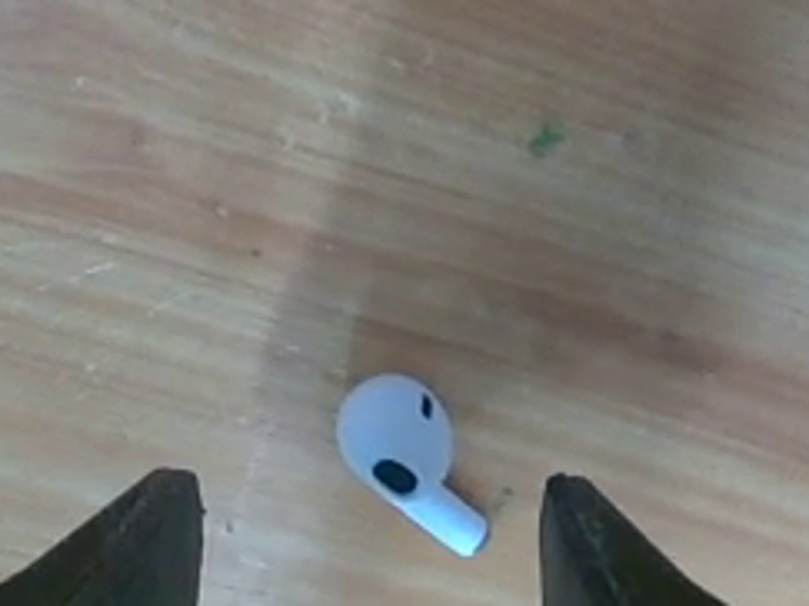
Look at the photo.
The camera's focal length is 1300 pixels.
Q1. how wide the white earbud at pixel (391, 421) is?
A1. 11 millimetres.

